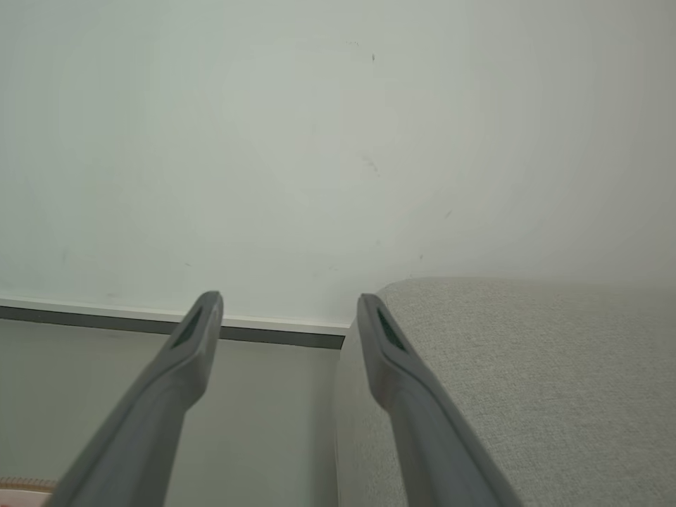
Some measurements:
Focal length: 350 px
Question: If you measured straight from the seat at (548,373) to the point at (522,189) with a ruler, what would you get? Answer in a sentence.
Answer: A straight line from the seat at (548,373) to the point at (522,189) would be 449 millimeters long.

Question: Depth ordering question: the point at (25,467) in front of the seat at (548,373) relative to the camera?
Answer: No.

Question: Guess how far the point at (319,454) is from the lens. Answer in a sentence.
Answer: The point at (319,454) appears at a camera distance of 563 millimeters.

Question: i need the depth for the point at (522,189)
Answer in a sentence.
Answer: From the lens, the point at (522,189) is about 665 millimeters away.

Question: In this photo, does the point at (186,199) lie less than 1600 millimeters from the point the shot was taken from?
Answer: Yes.

Question: What is the distance between the camera and the point at (30,215)? Answer in a sentence.
Answer: The point at (30,215) is at a depth of 638 millimeters.

